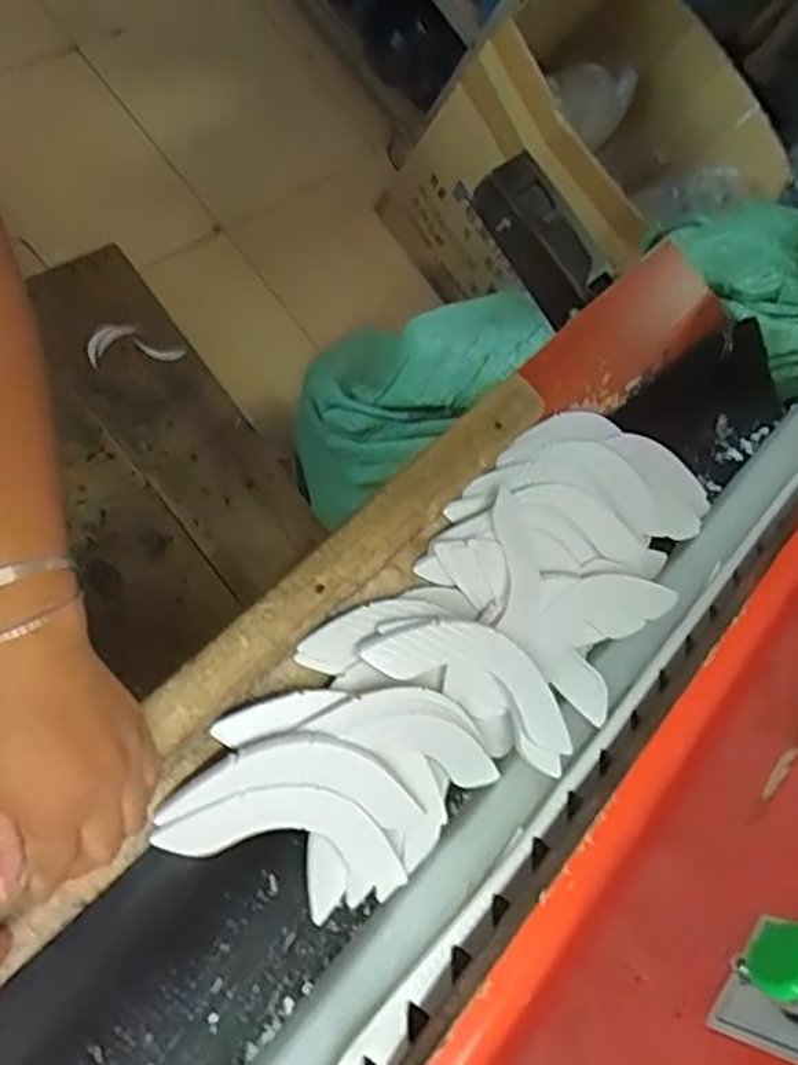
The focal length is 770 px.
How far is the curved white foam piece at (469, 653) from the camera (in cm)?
53.7
